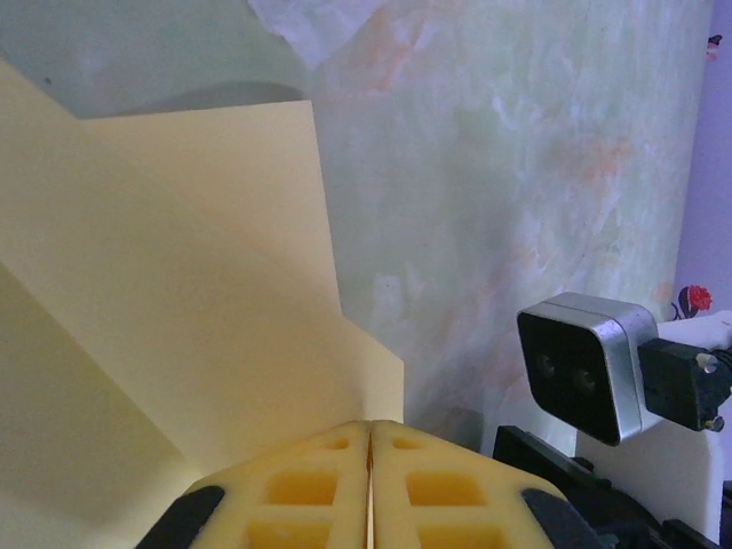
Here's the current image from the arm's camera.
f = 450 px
please estimate depth for the spot at pixel x=134, y=190
In centimeters, please. Round it. It's 7 centimeters away.
Which is at less depth: the spot at pixel x=154, y=342 or the spot at pixel x=336, y=95? the spot at pixel x=154, y=342
Quick one: depth of the spot at pixel x=590, y=84? In centimeters, please. Round it. Estimated at 23 centimeters.
Find the depth of the spot at pixel x=652, y=437. In centimeters, please. Round it. It's roughly 15 centimeters from the lens.
Depth order question: does the spot at pixel x=494, y=406 come after the spot at pixel x=484, y=45 going away from the camera? Return a boolean. True
What's the 3D distance the spot at pixel x=154, y=342 to the spot at pixel x=590, y=84? In centimeters, please. Round it. The distance is about 25 centimeters.
